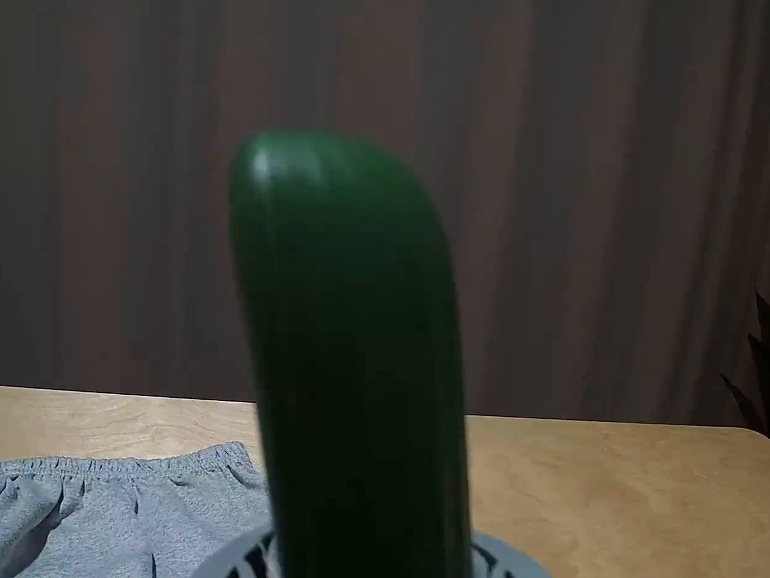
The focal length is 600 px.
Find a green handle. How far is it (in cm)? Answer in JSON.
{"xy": [337, 238], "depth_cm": 7.0}
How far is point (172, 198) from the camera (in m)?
1.031
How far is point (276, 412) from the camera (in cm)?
7.4
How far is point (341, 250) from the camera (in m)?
0.070
